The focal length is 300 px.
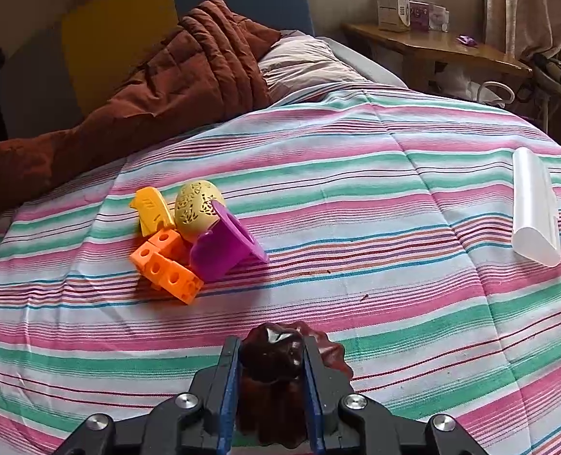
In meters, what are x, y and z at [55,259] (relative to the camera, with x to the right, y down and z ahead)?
(-0.232, 0.025, 0.242)

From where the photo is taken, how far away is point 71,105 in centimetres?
73.4

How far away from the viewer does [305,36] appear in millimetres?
646

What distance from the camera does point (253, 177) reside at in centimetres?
28.4

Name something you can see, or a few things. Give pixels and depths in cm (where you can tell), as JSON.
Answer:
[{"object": "orange block", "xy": [167, 269], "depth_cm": 19.0}, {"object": "purple cone", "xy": [222, 247], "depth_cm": 18.5}, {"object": "dark brown fluted mould", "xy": [276, 363], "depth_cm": 9.9}, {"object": "yellow egg", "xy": [198, 209], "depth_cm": 22.2}, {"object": "white tube", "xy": [534, 213]}]

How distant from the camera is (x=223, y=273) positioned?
196mm

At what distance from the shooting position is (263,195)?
0.264 m

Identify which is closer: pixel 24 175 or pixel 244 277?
pixel 244 277

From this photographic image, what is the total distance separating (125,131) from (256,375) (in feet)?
1.179

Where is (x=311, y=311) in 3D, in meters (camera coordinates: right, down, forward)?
(0.020, 0.052, 0.180)

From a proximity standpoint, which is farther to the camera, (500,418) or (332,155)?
(332,155)

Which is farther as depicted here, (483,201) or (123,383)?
(483,201)

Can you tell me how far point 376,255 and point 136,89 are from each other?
39.8 centimetres

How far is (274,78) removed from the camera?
1.505ft

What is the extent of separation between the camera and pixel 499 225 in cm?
20.5

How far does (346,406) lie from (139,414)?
0.139 meters

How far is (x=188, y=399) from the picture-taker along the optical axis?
0.226 ft

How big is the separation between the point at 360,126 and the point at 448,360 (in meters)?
0.272
